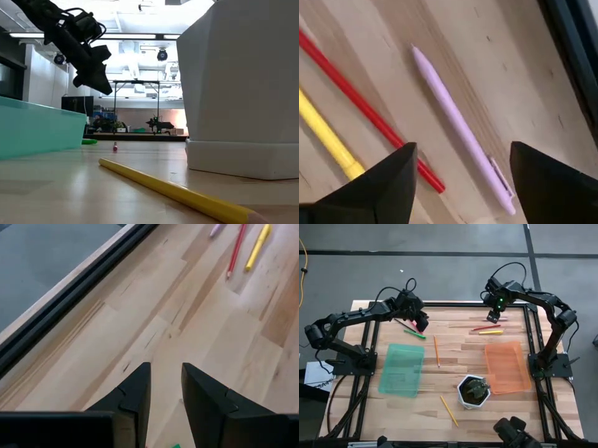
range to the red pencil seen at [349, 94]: 169 mm
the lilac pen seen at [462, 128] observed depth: 182 mm
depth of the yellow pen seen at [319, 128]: 169 mm
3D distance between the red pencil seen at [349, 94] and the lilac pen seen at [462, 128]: 82 mm
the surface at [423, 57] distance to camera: 169 mm
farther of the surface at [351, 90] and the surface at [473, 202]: The surface at [473, 202]
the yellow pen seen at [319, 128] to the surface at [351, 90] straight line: 34 mm
